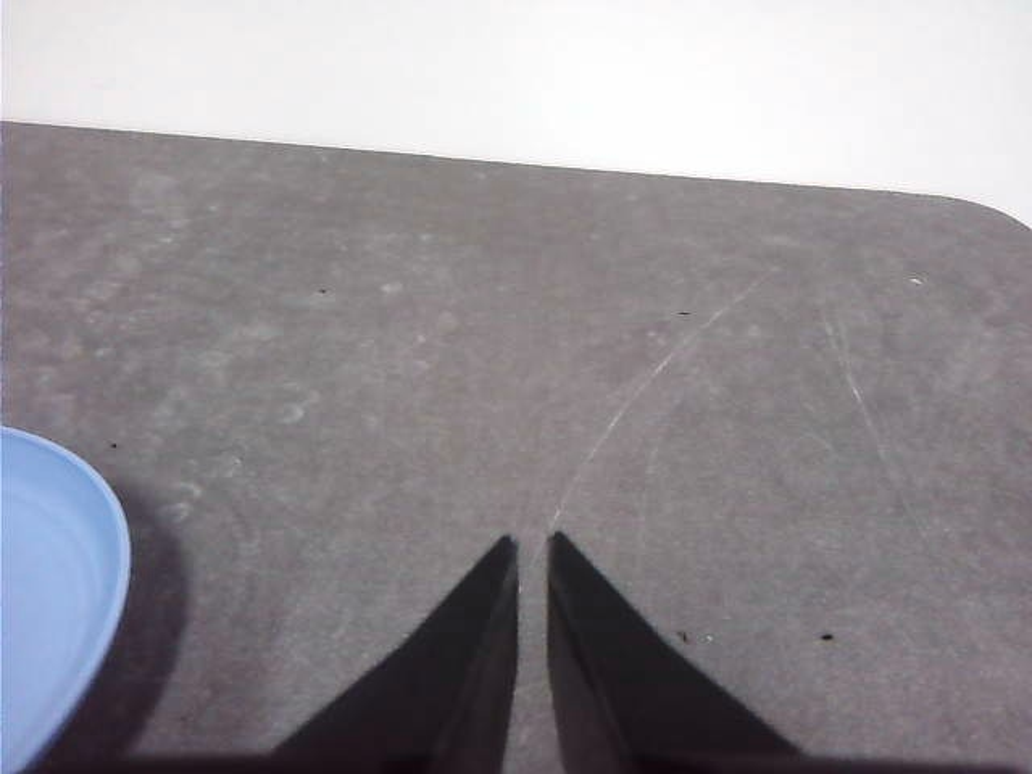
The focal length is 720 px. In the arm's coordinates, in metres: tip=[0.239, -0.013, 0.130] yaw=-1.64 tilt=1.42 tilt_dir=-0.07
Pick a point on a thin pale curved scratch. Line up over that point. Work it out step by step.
Thin pale curved scratch: pixel (689, 339)
Where the gripper would land: below the image
Error right in the image ≈ 0.100 m
Error up in the image ≈ 0.305 m
Image right, in the arm's axes = (cos(yaw), sin(yaw)) = (cos(-1.64), sin(-1.64)) = (-0.069, -0.998)
Image up, in the arm's axes = (-sin(yaw), cos(yaw)) = (0.998, -0.069)
Move = error right × image right + error up × image up = 0.100 × (-0.069, -0.998) + 0.305 × (0.998, -0.069) = (0.297, -0.121) m
Goal = tip + move = (0.239, -0.013) + (0.297, -0.121) = (0.536, -0.134) m
Length of the move = √(0.297² + (-0.121)²) = 0.321 m
Lined up before moving (within 0.02 m)? 0.321 ≥ 0.02, so no
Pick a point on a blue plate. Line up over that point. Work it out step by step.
Blue plate: pixel (66, 532)
Where the gripper would land: below the image
Error right in the image ≈ -0.159 m
Error up in the image ≈ 0.103 m
Image right, in the arm's axes = (cos(yaw), sin(yaw)) = (cos(-1.64), sin(-1.64)) = (-0.069, -0.998)
Image up, in the arm's axes = (-sin(yaw), cos(yaw)) = (0.998, -0.069)
Move = error right × image right + error up × image up = -0.159 × (-0.069, -0.998) + 0.103 × (0.998, -0.069) = (0.114, 0.152) m
Goal = tip + move = (0.239, -0.013) + (0.114, 0.152) = (0.353, 0.139) m
Length of the move = √(0.114² + 0.152²) = 0.190 m
Lined up before moving (within 0.02 m)? 0.190 ≥ 0.02, so no
